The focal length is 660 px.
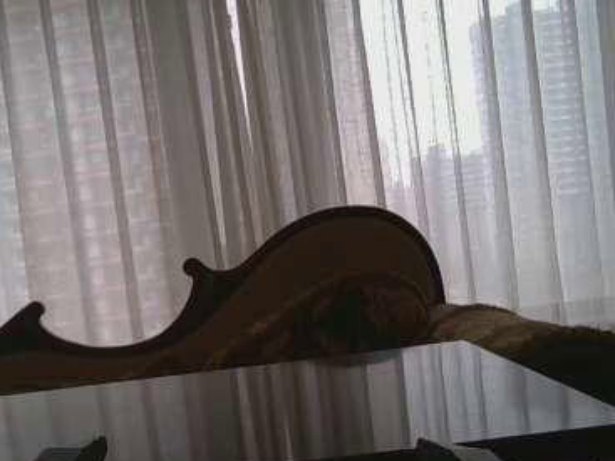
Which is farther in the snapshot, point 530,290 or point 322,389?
point 530,290

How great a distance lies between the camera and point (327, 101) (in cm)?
286.2

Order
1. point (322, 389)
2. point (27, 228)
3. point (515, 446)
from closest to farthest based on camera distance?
point (515, 446)
point (322, 389)
point (27, 228)

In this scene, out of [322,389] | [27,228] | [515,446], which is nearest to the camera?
[515,446]

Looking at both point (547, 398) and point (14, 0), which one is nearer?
point (547, 398)

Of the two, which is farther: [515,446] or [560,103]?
[560,103]

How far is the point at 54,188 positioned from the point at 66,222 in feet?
0.49

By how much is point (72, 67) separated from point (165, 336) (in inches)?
50.54

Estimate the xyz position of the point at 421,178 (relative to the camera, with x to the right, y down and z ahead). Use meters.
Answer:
(0.473, -0.213, 2.883)

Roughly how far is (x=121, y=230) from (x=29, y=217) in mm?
398

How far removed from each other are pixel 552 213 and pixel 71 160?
2.04 metres

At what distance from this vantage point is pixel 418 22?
2.91 metres

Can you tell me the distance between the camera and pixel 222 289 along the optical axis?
2.18 m

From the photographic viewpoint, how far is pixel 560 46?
2.95 m

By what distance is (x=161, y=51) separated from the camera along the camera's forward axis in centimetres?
277.3

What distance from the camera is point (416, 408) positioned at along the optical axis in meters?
0.66

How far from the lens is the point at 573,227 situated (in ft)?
9.58

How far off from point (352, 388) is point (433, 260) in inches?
59.91

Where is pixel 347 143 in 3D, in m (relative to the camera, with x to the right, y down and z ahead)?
(0.162, -0.362, 2.863)

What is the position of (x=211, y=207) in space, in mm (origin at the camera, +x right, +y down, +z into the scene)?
(-405, -97, 2771)

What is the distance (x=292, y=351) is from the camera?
1885 millimetres

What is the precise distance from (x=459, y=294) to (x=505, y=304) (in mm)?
198

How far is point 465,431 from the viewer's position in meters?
0.57
